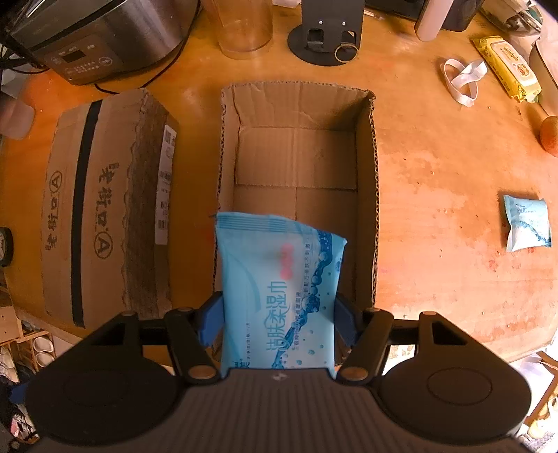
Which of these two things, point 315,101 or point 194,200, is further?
point 194,200

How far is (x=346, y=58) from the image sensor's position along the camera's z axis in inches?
9.79

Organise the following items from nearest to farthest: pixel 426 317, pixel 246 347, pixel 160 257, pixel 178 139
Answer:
pixel 426 317
pixel 246 347
pixel 160 257
pixel 178 139

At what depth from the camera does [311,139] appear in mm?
258

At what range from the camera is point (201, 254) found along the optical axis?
0.27 metres

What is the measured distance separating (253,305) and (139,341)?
72mm

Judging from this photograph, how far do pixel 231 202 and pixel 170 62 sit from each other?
21.2cm

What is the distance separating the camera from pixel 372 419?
0.128ft

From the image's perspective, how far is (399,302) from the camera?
25.4cm

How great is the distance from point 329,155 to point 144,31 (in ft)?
0.81

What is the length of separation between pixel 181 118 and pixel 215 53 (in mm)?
107

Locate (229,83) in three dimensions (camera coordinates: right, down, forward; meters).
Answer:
(-0.058, -0.184, 0.274)

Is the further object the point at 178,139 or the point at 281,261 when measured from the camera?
the point at 178,139

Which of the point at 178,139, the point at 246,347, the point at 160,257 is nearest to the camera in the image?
the point at 246,347

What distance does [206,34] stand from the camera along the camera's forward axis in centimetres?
27.9

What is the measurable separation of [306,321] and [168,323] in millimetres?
76

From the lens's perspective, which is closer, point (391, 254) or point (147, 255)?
point (147, 255)

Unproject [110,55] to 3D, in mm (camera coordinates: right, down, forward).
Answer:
(-189, -203, 193)

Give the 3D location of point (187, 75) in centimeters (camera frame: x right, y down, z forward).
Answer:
(-11.7, -20.7, 27.6)

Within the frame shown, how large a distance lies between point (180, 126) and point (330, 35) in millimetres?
203

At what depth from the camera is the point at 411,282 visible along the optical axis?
25.5 cm

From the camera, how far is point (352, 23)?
199 mm

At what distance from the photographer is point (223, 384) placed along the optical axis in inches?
2.02
